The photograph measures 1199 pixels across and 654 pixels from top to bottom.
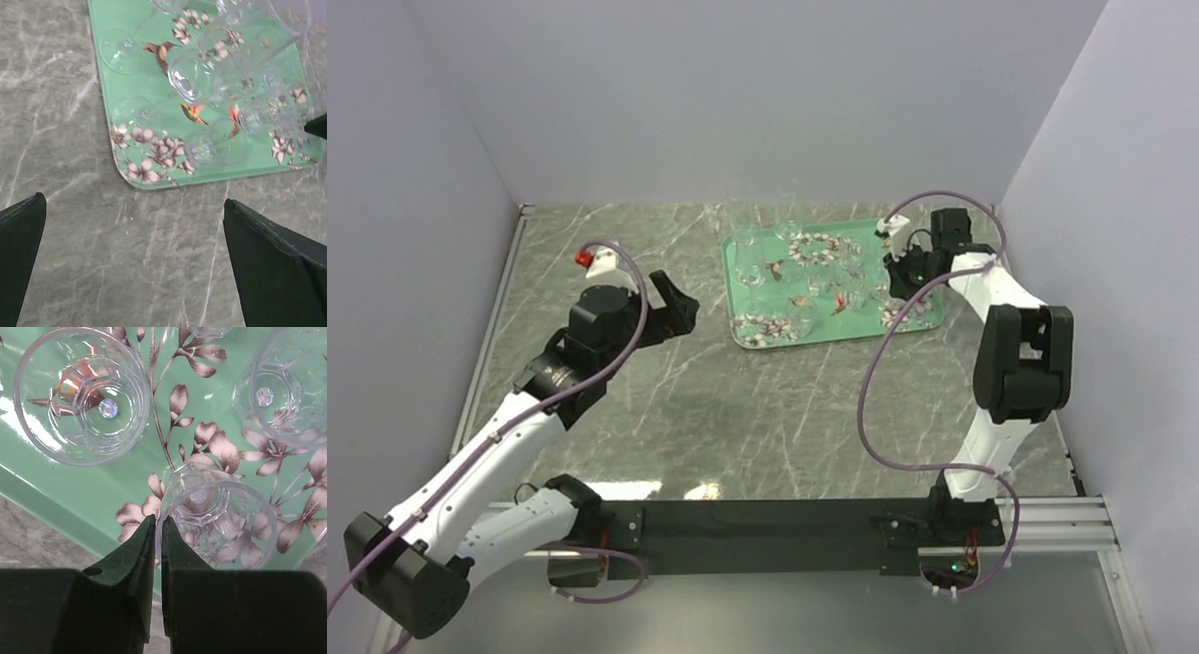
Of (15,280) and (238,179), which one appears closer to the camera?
(15,280)

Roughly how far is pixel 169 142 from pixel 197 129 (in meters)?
0.06

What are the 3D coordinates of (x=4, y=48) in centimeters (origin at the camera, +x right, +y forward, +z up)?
(-18.7, 35.5, 13.6)

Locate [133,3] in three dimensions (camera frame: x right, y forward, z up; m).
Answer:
(-0.046, 0.469, 0.242)

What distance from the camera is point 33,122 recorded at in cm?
35.4

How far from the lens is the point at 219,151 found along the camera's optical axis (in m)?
0.49

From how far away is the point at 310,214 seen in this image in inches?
23.04

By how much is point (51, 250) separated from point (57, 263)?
15mm

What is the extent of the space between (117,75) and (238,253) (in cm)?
35.0

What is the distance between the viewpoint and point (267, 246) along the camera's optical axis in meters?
0.10

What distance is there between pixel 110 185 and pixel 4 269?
11.13 inches

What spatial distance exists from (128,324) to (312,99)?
58.2 cm

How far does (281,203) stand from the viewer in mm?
548

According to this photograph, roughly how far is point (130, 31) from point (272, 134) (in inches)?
12.00

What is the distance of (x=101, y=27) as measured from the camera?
43.0 centimetres

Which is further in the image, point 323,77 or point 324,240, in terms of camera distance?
point 323,77

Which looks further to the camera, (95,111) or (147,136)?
(147,136)

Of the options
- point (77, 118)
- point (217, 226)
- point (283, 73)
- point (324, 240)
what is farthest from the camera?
point (283, 73)

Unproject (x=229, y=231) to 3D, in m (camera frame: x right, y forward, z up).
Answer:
(0.029, 0.140, -0.031)

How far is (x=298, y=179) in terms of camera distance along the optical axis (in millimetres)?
589

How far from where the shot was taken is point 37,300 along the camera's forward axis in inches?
12.37

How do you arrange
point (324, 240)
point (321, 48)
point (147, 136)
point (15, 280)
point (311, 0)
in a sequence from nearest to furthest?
point (15, 280)
point (147, 136)
point (324, 240)
point (311, 0)
point (321, 48)

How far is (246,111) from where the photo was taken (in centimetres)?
54.7
